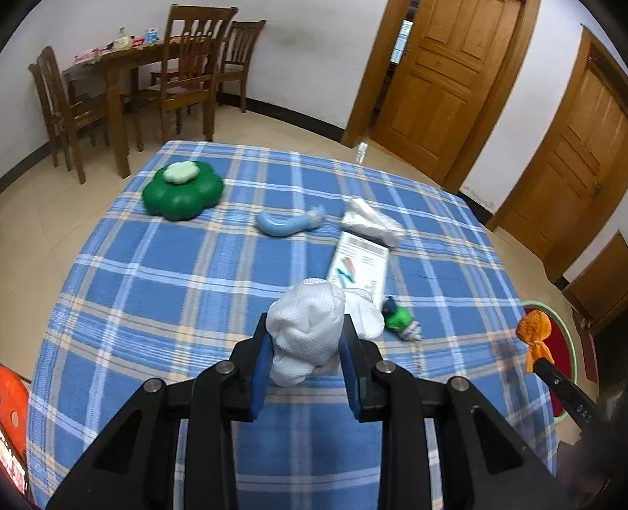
Prompt: between point (x=399, y=102) and point (x=285, y=173) which is further from camera
A. point (x=285, y=173) B. point (x=399, y=102)
Response: B

Prompt: Would point (x=442, y=186) be more than 4 ft from the camera in this shot?
A. Yes B. No
Response: A

Prompt: Can you tell how far point (x=248, y=127) is from the camera?
A. 5.7 ft B. 11.4 ft
Response: A

Prompt: Along the viewing direction, how far away is point (x=287, y=460)?
A. 1.2 ft B. 0.2 ft C. 0.7 ft D. 0.4 ft
Response: D

